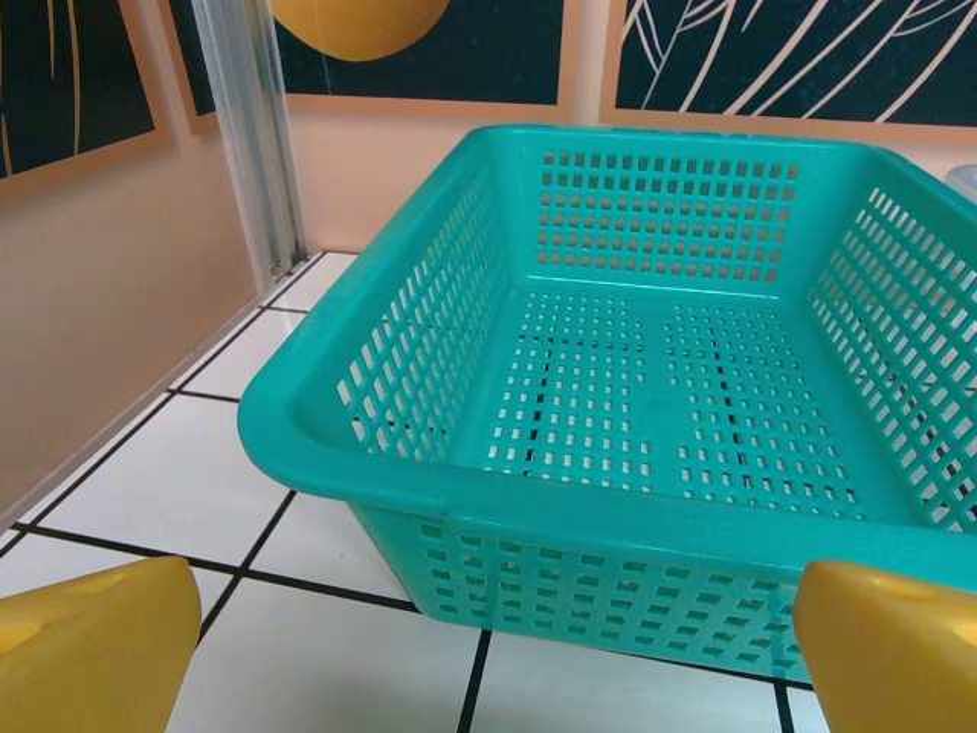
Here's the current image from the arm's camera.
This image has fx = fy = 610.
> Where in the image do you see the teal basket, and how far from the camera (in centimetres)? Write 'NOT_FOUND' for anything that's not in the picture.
[657, 382], 33.4 centimeters
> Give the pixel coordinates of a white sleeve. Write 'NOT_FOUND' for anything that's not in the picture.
NOT_FOUND
